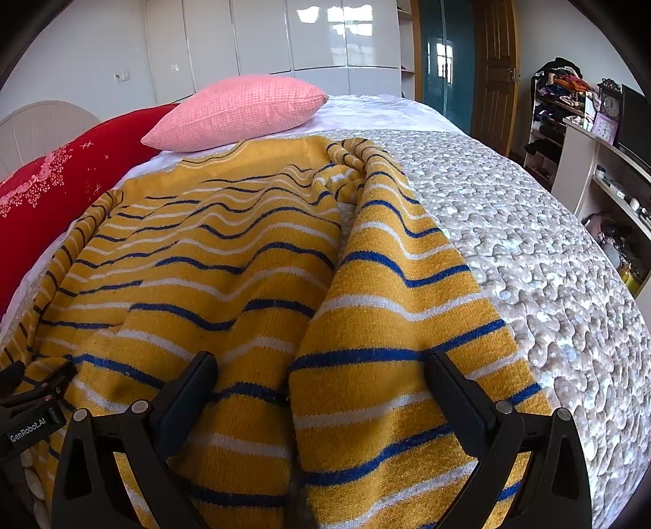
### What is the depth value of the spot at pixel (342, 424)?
Roughly 7.0cm from the viewpoint.

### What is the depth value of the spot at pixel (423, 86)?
Roughly 212.5cm from the viewpoint.

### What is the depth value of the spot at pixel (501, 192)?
Roughly 18.4cm from the viewpoint.

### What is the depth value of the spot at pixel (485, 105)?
Roughly 187.6cm from the viewpoint.

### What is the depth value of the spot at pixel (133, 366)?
Roughly 8.6cm from the viewpoint.

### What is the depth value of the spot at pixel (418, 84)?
Roughly 196.6cm from the viewpoint.

